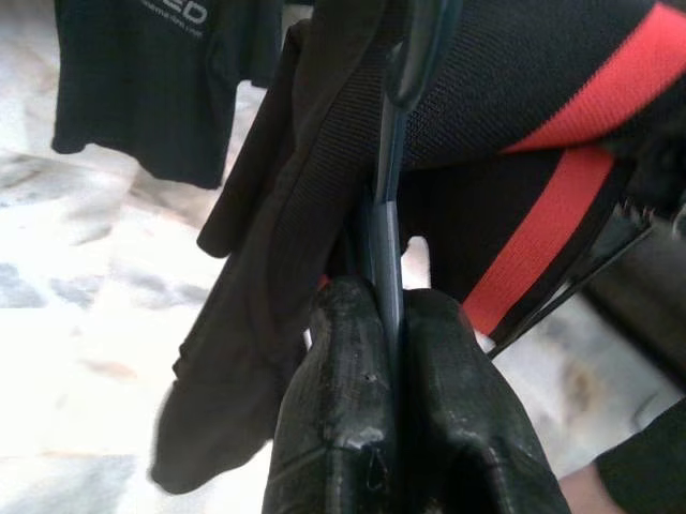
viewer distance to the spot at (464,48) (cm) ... 9
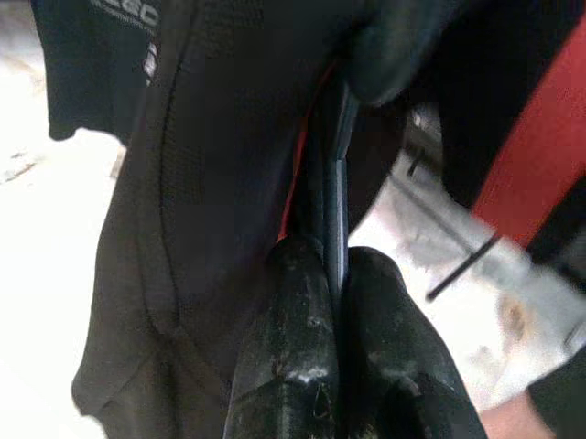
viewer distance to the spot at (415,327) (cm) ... 6
